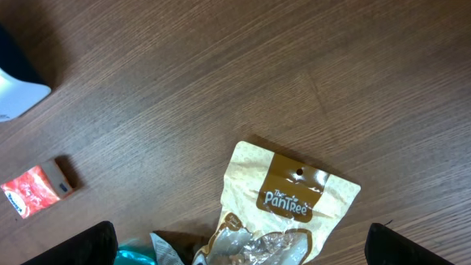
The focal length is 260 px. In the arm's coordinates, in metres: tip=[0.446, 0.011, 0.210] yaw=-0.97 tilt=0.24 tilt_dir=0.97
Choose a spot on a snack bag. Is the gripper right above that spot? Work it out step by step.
Snack bag: at (287, 201)
Where the gripper would land: (258, 131)
Offset right in the picture ≈ 0.033 m
Offset up in the picture ≈ -0.074 m
Picture right, in the arm's axes = (cos(yaw), sin(yaw)) = (cos(-0.97), sin(-0.97)) = (0.565, -0.825)
Picture up, in the arm's axes = (-sin(yaw), cos(yaw)) = (0.825, 0.565)
Move = offset right × picture right + offset up × picture up = 0.033 × (0.565, -0.825) + (-0.074) × (0.825, 0.565) = (-0.042, -0.069) m
Goal = tip + move = (0.446, 0.011) + (-0.042, -0.069) = (0.404, -0.058) m
Distance to move = √((-0.042)² + (-0.069)²) = 0.081 m
Lined up (within 0.02 m)? 0.081 ≥ 0.02, so no
